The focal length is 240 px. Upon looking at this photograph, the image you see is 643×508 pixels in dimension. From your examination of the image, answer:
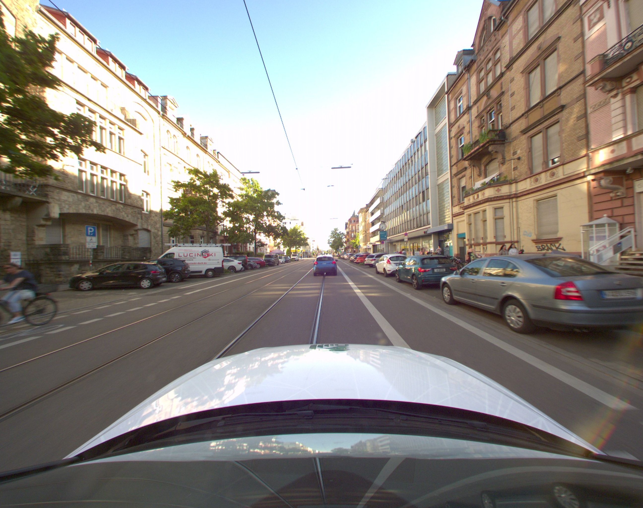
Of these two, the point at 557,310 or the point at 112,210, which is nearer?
the point at 557,310

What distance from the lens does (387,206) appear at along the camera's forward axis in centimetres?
4873

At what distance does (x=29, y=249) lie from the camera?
14022 millimetres

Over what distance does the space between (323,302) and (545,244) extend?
14015 millimetres

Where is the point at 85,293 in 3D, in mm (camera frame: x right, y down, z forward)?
(-11267, 1915, 11296)

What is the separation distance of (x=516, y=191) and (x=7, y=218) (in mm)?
29336

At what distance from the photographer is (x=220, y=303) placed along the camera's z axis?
7804 millimetres

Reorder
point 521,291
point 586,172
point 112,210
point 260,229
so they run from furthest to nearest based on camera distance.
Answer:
point 260,229, point 112,210, point 586,172, point 521,291

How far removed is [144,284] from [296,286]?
27.7ft

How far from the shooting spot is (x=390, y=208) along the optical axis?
47445 mm

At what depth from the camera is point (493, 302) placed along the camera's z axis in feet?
17.2

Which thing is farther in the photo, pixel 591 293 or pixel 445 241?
pixel 445 241

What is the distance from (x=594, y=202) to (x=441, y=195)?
17359 mm

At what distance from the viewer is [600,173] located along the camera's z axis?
9.96 metres

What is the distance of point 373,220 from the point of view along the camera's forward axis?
2495 inches

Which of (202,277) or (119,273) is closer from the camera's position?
(119,273)

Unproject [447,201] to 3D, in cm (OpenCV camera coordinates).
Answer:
(1332, -557, 2635)

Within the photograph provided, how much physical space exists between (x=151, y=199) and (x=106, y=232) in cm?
595

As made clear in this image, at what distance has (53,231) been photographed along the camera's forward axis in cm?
1564

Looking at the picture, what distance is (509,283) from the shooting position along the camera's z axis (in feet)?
15.5

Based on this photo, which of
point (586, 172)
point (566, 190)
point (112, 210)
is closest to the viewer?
point (586, 172)

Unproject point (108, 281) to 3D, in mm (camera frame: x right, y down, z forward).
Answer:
(-11179, 1484, 12381)

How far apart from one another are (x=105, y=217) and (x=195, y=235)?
36.0 ft
